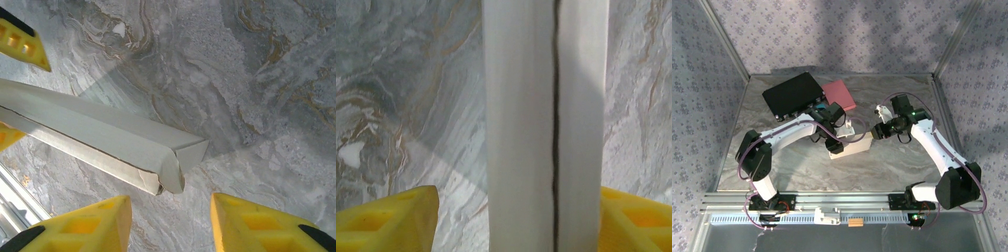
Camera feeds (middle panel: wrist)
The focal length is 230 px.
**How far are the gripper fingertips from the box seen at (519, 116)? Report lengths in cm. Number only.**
4.9

